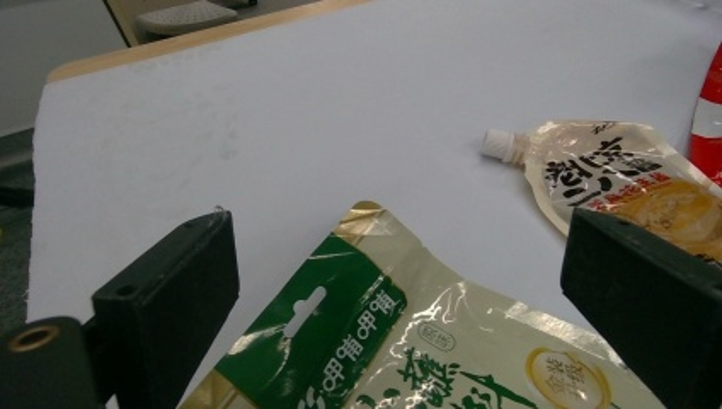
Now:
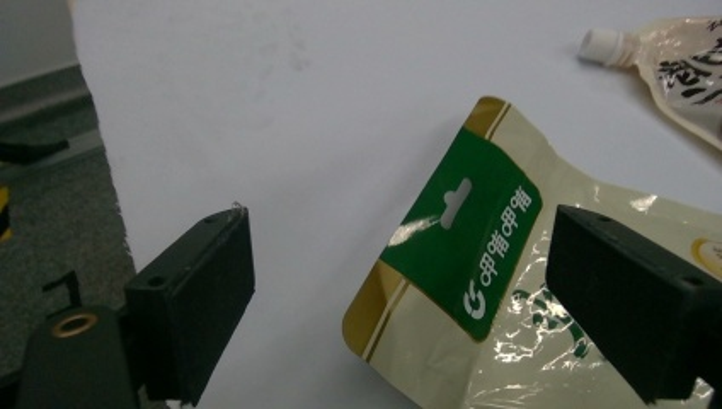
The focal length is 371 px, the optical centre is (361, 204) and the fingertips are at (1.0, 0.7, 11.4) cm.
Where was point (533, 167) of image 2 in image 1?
[401, 271]
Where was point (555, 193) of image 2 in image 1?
[422, 294]
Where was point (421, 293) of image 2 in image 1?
[249, 404]
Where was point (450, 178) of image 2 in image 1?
[303, 287]
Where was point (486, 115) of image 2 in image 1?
[357, 220]
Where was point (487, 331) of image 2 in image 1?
out of view
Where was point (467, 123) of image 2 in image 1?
[336, 229]
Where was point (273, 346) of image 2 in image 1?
out of view
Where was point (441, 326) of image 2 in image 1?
out of view
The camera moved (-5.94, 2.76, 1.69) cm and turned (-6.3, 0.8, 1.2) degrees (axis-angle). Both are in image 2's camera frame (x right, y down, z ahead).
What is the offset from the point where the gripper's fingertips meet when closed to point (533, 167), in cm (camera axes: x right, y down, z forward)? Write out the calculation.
Match in image 1: (401, 271)
Lens distortion: small
Corrected for the turn = (401, 271) rotated by (6.3, -0.8, -1.2) degrees = (396, 229)
Shift in x = 396 - 533 = -137 px
Pixels from centre = 396 - 361 = 35 px
Depth = (focal length * move right - pixels from centre * move ahead) / shift = (371 * (-5.94) - 35 * 1.69) / (-137) = (-2203.74 - 59.15) / (-137) = -2262.89 / (-137) = 16.5 cm
Right of the camera = (x - centre x) * depth / focal length = (533 - 361) * 16.5 / 371 = 7.6 cm
Down from the camera = (y - centre y) * depth / focal length = (167 - 204) * 16.5 / 371 = -1.6 cm
Offset = (right, down, depth) - fingertips = (7.6, -1.6, 16.5) - (1.0, 0.7, 11.4) = (6.6, -2.3, 5.1) cm
Between the fingers? no
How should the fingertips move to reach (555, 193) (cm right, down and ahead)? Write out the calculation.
Match in image 1: (422, 294)
Lens distortion: small
Corrected for the turn = (422, 294) rotated by (6.3, -0.8, -1.2) degrees = (417, 250)
Shift in x = 417 - 555 = -138 px
Pixels from centre = 417 - 361 = 56 px
Depth = (focal length * move right - pixels from centre * move ahead) / shift = (371 * (-5.94) - 56 * 1.69) / (-138) = (-2203.74 - 94.64) / (-138) = -2298.38 / (-138) = 16.7 cm
Right of the camera = (x - centre x) * depth / focal length = (555 - 361) * 16.7 / 371 = 8.7 cm
Down from the camera = (y - centre y) * depth / focal length = (193 - 204) * 16.7 / 371 = -0.5 cm
Offset = (right, down, depth) - fingertips = (8.7, -0.5, 16.7) - (1.0, 0.7, 11.4) = (7.7, -1.2, 5.3) cm
Between the fingers? no
